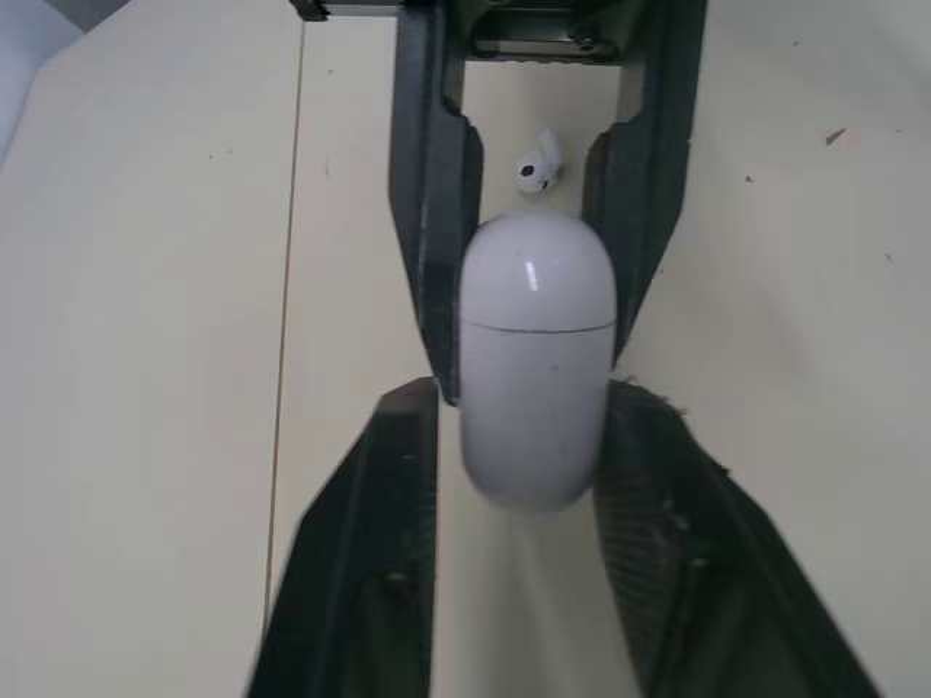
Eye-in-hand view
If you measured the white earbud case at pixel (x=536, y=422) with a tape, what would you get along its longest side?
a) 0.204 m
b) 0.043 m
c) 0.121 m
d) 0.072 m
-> b) 0.043 m
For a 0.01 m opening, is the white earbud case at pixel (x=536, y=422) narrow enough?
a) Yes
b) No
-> b) No
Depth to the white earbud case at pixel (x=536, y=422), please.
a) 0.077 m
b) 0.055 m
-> a) 0.077 m
